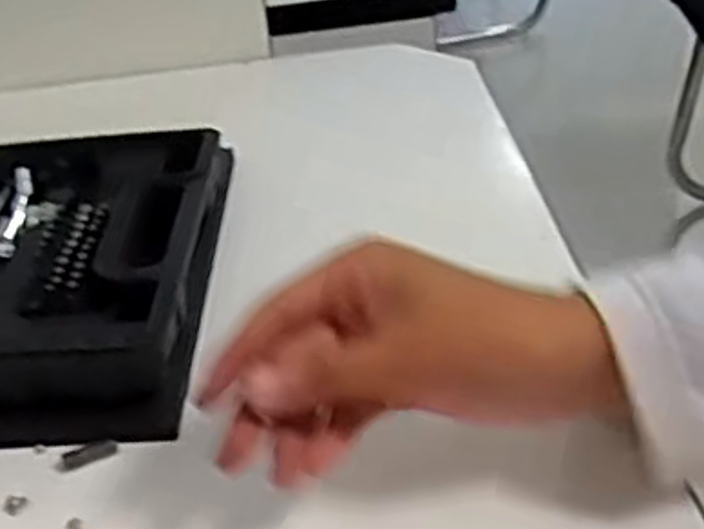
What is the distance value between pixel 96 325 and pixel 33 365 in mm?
34

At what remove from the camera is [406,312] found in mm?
363

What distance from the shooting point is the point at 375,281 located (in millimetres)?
365

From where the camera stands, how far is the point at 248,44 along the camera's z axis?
765 millimetres

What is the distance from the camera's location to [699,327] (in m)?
0.354

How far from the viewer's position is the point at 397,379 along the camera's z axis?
0.362 m

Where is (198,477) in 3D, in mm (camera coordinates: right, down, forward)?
(-60, 81, 407)

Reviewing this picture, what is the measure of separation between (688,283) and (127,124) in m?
0.511

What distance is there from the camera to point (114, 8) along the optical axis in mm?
737

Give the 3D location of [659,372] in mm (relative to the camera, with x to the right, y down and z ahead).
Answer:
(97, 34, 349)

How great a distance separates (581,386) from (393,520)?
0.273ft

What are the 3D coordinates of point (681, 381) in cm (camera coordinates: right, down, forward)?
(10.4, 3.7, 35.0)

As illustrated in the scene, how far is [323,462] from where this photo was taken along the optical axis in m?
0.365

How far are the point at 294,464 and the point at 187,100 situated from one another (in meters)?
0.452

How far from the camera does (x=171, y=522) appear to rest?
0.391 meters

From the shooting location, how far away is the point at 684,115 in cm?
172.0
